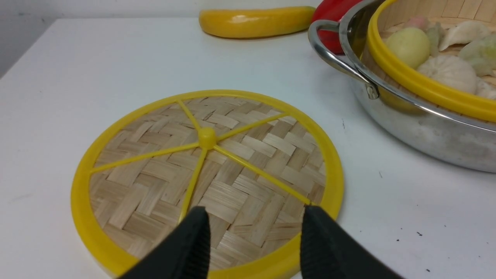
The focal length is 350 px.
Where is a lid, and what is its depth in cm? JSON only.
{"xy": [221, 150], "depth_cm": 28.0}
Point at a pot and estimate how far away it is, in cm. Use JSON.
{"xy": [453, 136], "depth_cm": 26.9}
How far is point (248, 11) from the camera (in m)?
0.470
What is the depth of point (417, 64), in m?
0.312
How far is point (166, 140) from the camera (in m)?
0.298
